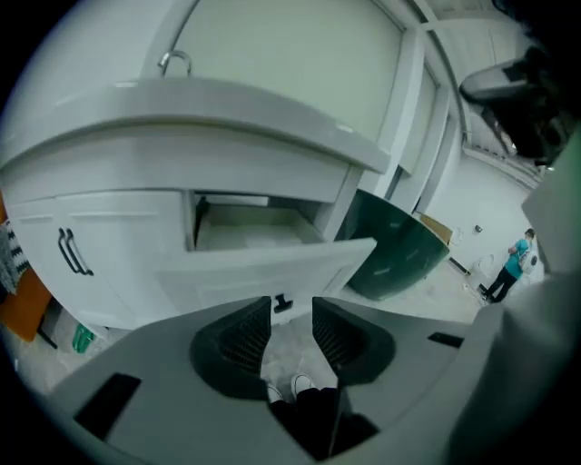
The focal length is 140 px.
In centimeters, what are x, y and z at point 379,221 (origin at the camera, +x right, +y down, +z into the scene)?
(38.5, -4.7, 54.1)

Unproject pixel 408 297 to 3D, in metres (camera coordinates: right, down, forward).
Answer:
(1.021, 0.576, 0.915)

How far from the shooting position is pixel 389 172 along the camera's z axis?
3.411ft

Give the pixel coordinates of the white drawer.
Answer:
[263,265]

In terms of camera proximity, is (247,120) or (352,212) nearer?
(247,120)

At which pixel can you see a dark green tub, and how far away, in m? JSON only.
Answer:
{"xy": [400, 251], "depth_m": 0.497}

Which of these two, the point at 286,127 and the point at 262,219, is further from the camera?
the point at 262,219

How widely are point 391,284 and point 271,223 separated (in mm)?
727

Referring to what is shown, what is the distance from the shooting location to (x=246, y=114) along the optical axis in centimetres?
12.2

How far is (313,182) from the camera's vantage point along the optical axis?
24.7cm

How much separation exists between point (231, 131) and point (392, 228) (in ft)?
2.029

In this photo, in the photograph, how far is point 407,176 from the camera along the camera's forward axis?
1575 millimetres

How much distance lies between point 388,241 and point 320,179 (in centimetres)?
49.1

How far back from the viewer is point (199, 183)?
17.0 cm

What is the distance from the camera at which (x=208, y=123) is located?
0.412ft

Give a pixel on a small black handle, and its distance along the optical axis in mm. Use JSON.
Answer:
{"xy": [281, 303], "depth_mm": 196}

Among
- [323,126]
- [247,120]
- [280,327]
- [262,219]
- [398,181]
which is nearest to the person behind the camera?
[247,120]

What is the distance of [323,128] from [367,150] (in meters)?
0.103

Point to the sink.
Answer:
(182, 119)

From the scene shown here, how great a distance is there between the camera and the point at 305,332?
61.7 cm

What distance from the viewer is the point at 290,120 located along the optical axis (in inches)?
5.64
